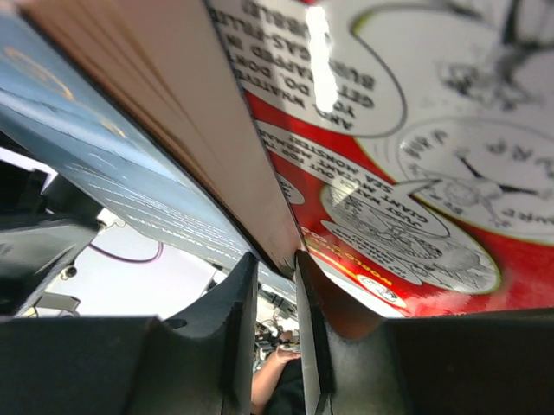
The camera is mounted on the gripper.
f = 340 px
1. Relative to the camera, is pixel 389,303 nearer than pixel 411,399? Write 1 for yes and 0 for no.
0
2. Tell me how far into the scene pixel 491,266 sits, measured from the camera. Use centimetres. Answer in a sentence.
It's 6.9cm away.
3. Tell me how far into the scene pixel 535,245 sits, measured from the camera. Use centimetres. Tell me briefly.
Approximately 5.5cm.
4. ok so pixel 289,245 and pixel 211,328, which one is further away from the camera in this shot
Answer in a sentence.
It's pixel 289,245.
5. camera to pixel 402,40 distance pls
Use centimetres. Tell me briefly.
Looks like 3.5cm.
